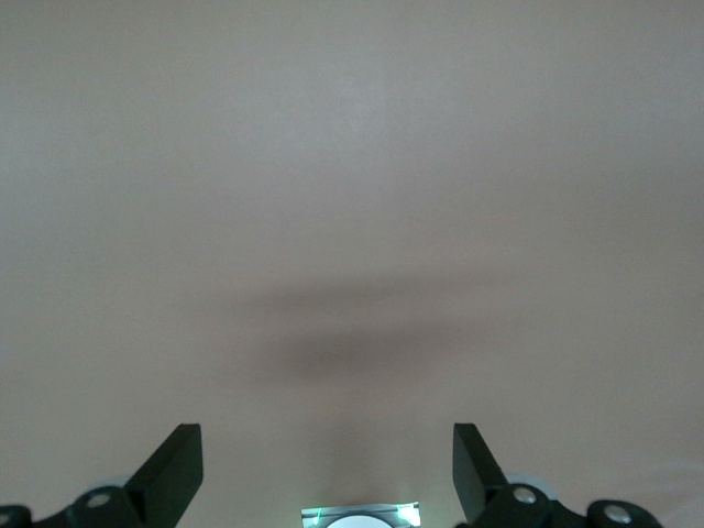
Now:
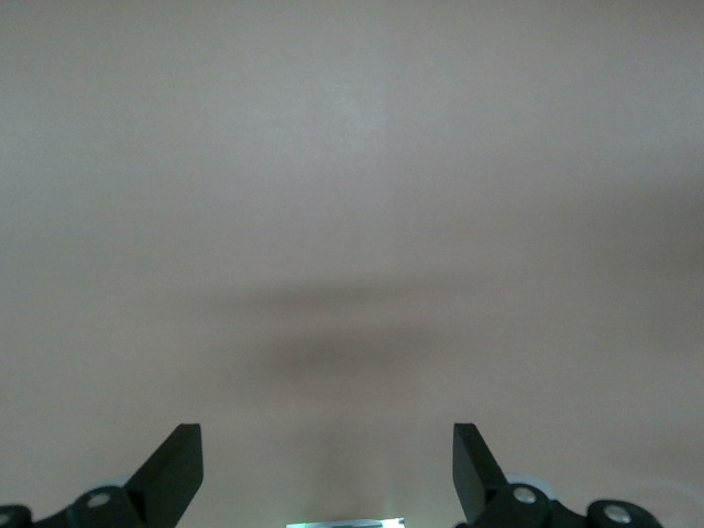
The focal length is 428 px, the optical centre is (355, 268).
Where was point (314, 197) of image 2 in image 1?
[315, 181]
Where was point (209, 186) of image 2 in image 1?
[210, 174]
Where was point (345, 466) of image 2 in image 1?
[357, 452]
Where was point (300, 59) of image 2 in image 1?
[297, 41]
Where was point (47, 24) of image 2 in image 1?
[44, 17]
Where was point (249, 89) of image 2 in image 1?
[246, 74]
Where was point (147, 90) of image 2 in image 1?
[145, 79]
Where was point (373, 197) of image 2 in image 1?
[376, 179]
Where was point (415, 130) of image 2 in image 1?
[416, 108]
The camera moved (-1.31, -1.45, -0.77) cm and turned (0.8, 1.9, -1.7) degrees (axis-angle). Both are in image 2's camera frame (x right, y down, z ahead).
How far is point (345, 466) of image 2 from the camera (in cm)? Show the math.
In image 1: (357, 452)
Lens distortion: small
Corrected for the turn = (357, 452) rotated by (-0.8, -1.9, 1.7) degrees = (337, 459)
Parallax in x = 337 − 345 = -8 px, too small to triangulate
Estimated depth ≈ 67.3 cm
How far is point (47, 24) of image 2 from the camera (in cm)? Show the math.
In image 1: (44, 17)
Lens distortion: small
Corrected for the turn = (44, 17) rotated by (-0.8, -1.9, 1.7) degrees = (32, 9)
Parallax in x = 32 − 47 = -15 px
Pixels from centre = 32 − 355 = -323 px
Depth = (focal length × move right − pixels from centre × move ahead) / parallax = (428 × (-1.31) − (-323) × (-0.77)) / (-15) = (-560.68 − 248.71) / (-15) = -809.39 / (-15) = 54.0 cm
